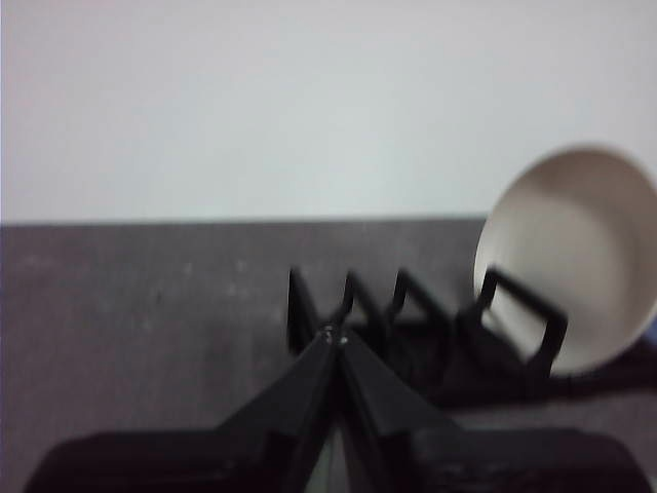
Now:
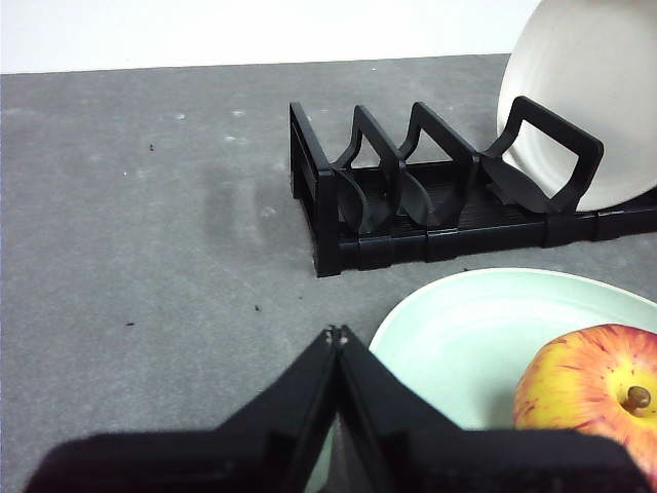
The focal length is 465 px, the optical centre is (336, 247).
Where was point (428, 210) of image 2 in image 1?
[413, 367]
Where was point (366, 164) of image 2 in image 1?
[357, 319]
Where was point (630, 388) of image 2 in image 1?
out of view
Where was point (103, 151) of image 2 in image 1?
[113, 301]
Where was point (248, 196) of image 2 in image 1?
[247, 349]
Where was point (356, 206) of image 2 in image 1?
hidden
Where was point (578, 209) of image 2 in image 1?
[551, 374]
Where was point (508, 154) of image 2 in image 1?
[486, 317]
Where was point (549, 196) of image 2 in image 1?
[523, 361]
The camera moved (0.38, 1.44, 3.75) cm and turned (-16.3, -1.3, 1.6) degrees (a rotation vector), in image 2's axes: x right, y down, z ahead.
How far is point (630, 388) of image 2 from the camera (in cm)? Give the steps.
In image 1: out of view, so can't triangulate
Depth ~ 16.6 cm
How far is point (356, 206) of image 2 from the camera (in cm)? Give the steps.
In image 1: hidden, so can't triangulate
Depth ~ 34.2 cm
